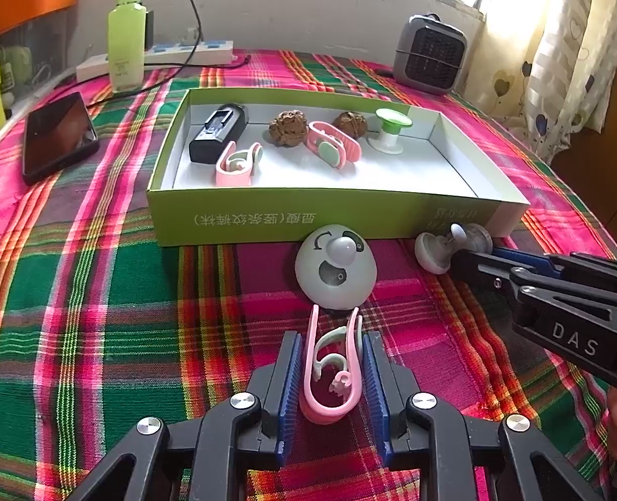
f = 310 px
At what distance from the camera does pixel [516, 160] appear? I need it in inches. Approximately 13.4in
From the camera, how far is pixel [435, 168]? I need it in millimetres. Approximately 257mm
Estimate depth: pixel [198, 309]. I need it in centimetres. Approximately 13.4cm
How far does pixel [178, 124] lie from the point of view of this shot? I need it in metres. Approximately 0.190m
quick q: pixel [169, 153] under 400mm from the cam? Yes
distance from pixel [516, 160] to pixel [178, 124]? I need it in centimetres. Approximately 39.9cm
